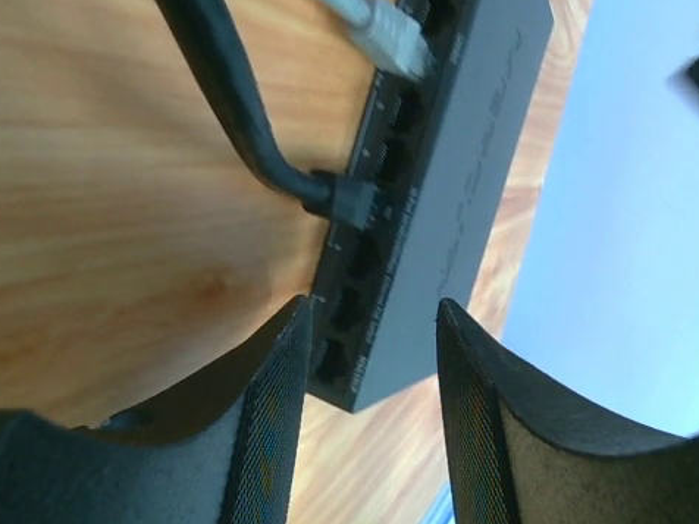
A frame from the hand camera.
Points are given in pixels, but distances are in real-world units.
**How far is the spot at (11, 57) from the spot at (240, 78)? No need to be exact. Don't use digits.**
Thirty-one millimetres.

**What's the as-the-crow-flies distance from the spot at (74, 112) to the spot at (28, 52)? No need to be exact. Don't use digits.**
Eleven millimetres.

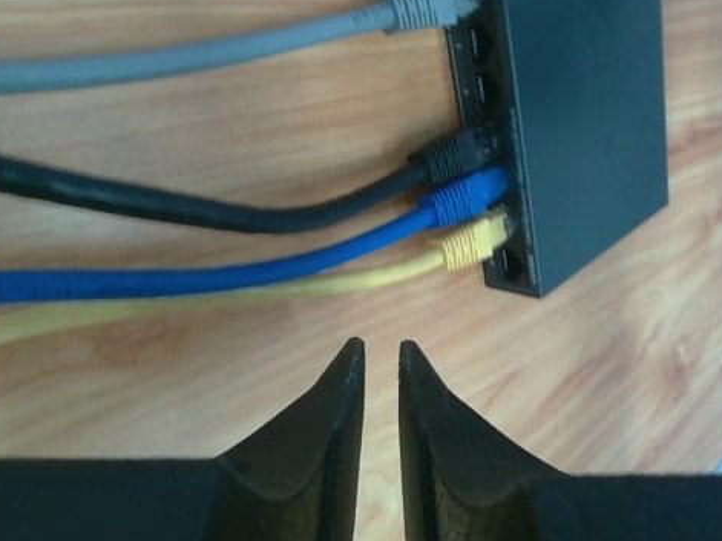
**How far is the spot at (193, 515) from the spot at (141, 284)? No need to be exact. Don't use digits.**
Ninety-seven millimetres.

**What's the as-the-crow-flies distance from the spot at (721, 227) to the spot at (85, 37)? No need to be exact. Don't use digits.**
Three hundred seventy-seven millimetres.

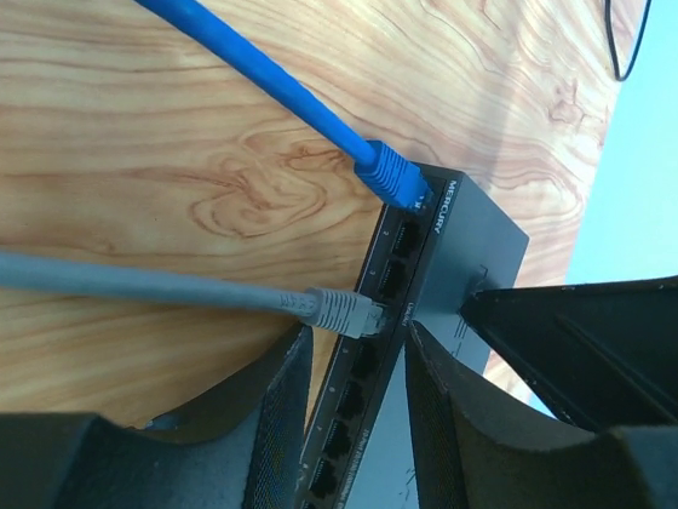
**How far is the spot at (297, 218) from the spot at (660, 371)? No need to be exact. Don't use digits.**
One hundred seventeen millimetres.

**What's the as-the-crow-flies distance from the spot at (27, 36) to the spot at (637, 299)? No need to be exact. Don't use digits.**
One hundred sixty-four millimetres.

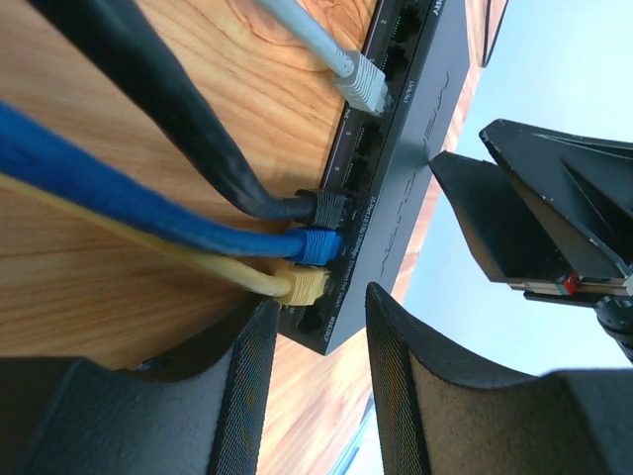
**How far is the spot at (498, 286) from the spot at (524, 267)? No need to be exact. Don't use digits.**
Three hundred twenty millimetres.

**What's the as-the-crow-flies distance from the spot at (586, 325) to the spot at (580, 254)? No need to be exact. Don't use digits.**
Three hundred ninety-nine millimetres.

